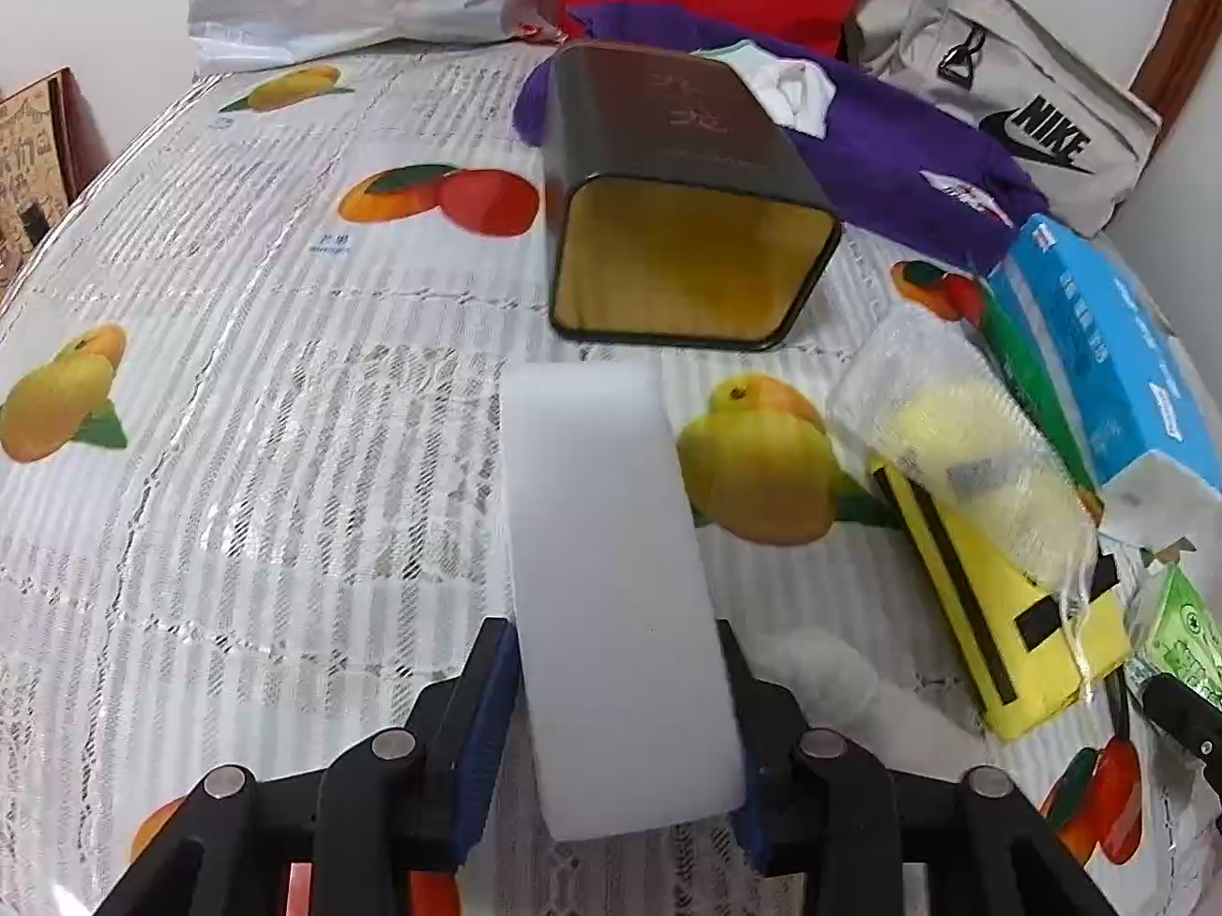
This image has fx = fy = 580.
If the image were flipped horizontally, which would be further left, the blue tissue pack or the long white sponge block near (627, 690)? the blue tissue pack
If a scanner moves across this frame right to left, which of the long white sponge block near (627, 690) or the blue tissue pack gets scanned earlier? the blue tissue pack
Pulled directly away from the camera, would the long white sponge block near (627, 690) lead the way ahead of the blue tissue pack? no
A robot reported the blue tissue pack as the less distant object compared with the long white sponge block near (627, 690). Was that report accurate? no
